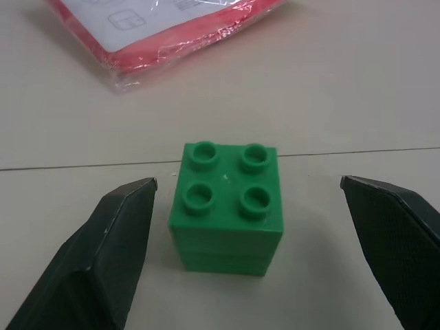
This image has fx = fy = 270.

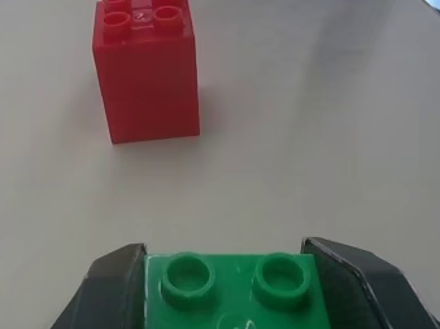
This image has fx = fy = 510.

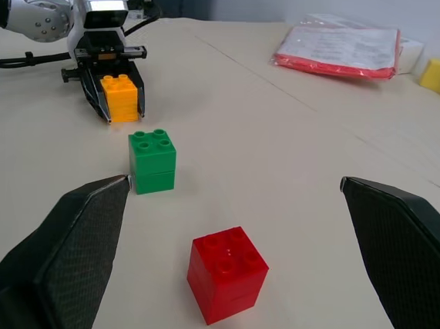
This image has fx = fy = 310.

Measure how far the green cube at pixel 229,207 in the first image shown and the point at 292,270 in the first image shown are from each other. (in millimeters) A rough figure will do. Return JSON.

{"value_mm": 39}

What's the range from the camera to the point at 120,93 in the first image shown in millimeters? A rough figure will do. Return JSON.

{"value_mm": 157}

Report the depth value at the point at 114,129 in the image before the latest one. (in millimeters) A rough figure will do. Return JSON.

{"value_mm": 174}

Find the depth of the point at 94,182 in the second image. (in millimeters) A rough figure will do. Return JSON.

{"value_mm": 160}

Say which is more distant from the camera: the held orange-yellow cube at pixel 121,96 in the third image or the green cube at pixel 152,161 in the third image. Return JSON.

{"value": "held orange-yellow cube"}

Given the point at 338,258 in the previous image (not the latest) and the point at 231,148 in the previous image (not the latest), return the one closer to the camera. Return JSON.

{"value": "point at 338,258 in the previous image (not the latest)"}

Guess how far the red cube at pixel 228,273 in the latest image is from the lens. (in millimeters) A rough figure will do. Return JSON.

{"value_mm": 156}

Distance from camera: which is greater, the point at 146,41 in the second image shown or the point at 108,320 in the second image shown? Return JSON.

{"value": "point at 146,41 in the second image shown"}

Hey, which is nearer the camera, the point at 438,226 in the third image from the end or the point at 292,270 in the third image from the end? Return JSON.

{"value": "point at 438,226 in the third image from the end"}

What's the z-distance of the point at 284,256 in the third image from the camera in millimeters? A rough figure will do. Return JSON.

{"value_mm": 212}

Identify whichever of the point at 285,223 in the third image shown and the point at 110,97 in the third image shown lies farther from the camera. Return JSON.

{"value": "point at 110,97 in the third image shown"}

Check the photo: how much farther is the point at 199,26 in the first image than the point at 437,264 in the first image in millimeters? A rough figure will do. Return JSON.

{"value_mm": 121}

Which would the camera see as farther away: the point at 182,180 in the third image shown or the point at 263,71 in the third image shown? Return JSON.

{"value": "point at 263,71 in the third image shown"}

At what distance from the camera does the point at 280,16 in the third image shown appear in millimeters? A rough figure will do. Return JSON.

{"value_mm": 952}

